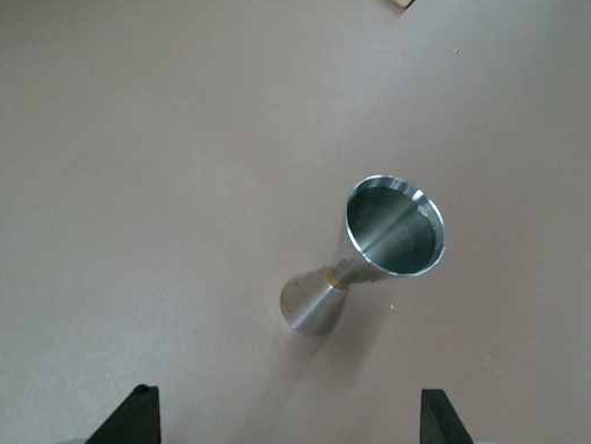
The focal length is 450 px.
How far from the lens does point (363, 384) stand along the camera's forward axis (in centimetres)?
26.5

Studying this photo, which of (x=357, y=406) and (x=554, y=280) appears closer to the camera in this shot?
(x=357, y=406)

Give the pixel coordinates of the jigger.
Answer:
[368, 249]

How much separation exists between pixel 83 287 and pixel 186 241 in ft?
0.20

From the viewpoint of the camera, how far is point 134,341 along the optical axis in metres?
0.24

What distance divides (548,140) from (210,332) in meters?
0.39

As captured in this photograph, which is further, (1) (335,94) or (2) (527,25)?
(2) (527,25)

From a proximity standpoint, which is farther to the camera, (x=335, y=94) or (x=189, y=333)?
(x=335, y=94)

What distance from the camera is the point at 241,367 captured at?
249mm

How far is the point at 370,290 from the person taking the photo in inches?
11.68

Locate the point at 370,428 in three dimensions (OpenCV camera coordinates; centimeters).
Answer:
(4.4, 12.0, 25.4)

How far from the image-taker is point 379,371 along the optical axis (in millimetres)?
272

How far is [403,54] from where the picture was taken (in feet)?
1.41

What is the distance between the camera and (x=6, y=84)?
0.29 meters

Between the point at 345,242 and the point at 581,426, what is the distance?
0.25 m

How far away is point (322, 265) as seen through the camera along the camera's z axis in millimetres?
295

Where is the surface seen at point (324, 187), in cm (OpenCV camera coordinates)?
(2.2, -2.5, 32.5)

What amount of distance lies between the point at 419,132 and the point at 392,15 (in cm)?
15.2
